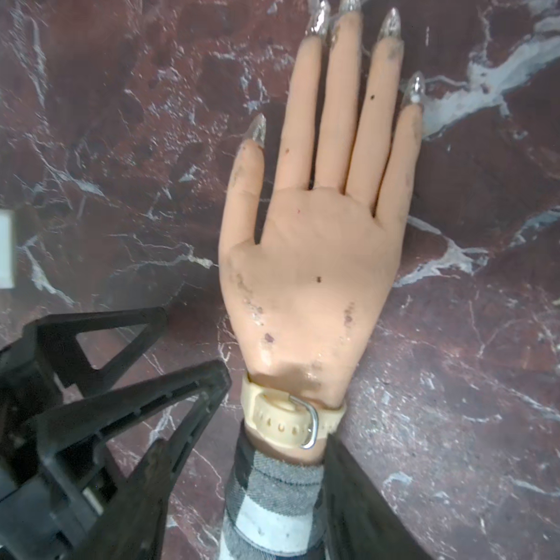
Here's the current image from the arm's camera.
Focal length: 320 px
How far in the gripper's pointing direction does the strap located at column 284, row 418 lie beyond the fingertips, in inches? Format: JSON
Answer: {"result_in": 1.6}
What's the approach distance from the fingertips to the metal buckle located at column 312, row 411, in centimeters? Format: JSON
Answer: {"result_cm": 4.2}
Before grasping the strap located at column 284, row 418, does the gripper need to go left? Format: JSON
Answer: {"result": false}
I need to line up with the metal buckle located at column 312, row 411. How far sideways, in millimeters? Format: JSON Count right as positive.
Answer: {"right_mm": 31}
